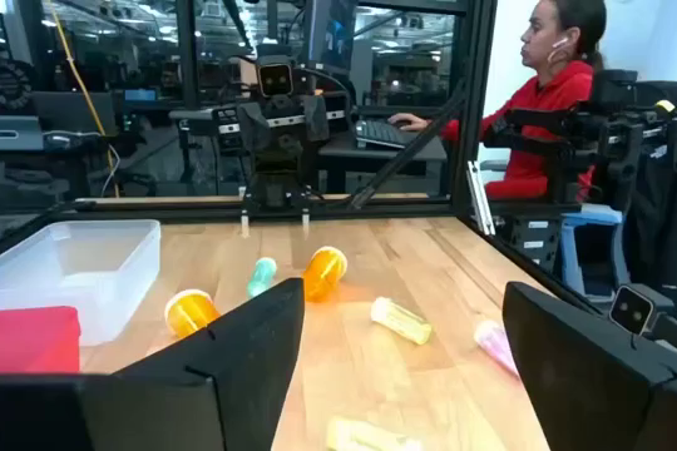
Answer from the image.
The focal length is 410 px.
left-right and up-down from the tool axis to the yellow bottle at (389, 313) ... right by 1.0 centimetres, down by 18.6 centimetres
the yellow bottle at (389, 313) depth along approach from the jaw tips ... 29.6 centimetres
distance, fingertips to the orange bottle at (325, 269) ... 40.1 centimetres
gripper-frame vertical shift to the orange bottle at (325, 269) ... down by 16.3 centimetres
